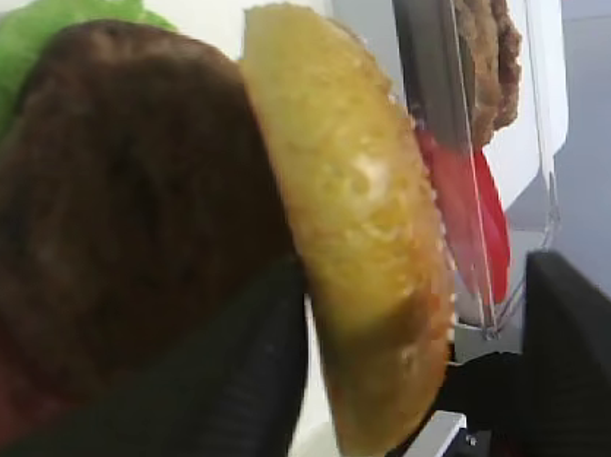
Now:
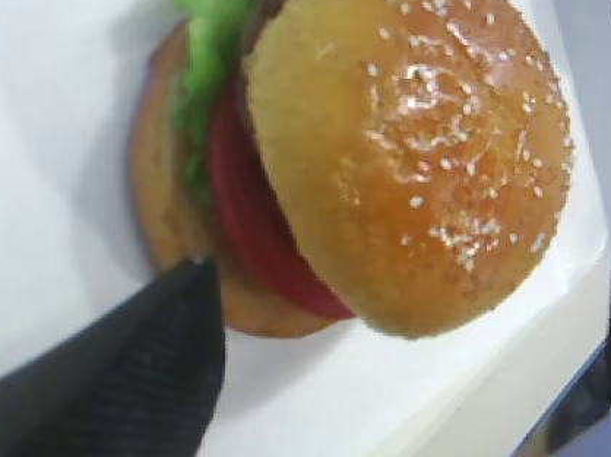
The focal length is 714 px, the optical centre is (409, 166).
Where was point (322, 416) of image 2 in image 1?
out of view
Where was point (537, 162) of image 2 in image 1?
hidden
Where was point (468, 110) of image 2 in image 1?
hidden
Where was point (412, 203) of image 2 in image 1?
hidden
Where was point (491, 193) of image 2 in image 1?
hidden
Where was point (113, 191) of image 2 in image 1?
out of view
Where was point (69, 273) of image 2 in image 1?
out of view
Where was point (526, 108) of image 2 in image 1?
hidden
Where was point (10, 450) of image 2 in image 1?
on the gripper
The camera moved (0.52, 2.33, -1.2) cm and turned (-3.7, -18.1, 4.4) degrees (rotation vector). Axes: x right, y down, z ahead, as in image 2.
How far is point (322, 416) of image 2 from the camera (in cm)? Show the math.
Match in image 1: out of view, so can't triangulate
Estimated depth ~ 21.3 cm
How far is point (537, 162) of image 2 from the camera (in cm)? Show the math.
Match in image 1: hidden, so can't triangulate
Estimated depth ~ 16.2 cm
